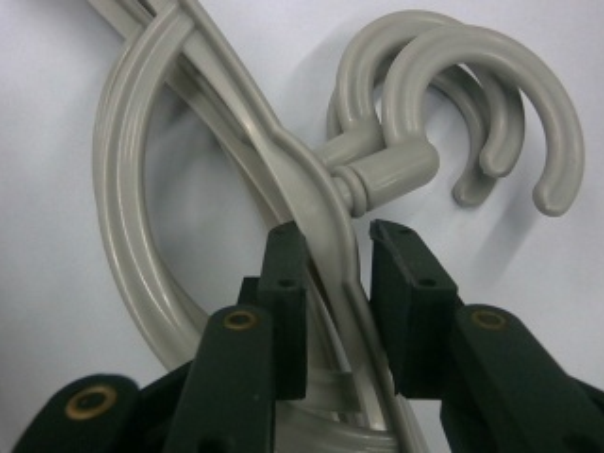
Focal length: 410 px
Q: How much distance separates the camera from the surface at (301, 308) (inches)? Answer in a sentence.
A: Along the camera's viewing axis, the surface at (301, 308) is 2.8 inches out.
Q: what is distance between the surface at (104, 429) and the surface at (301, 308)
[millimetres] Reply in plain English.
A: Straight-line distance, the surface at (104, 429) to the surface at (301, 308): 33 millimetres.
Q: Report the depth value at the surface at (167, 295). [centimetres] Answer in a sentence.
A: The surface at (167, 295) appears at a camera distance of 8.3 centimetres.
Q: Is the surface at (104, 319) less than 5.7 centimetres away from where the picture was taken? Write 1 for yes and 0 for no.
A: 0
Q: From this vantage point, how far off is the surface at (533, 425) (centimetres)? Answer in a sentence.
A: The camera is separated from the surface at (533, 425) by 4.7 centimetres.
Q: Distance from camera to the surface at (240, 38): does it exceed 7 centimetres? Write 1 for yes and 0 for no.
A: 1
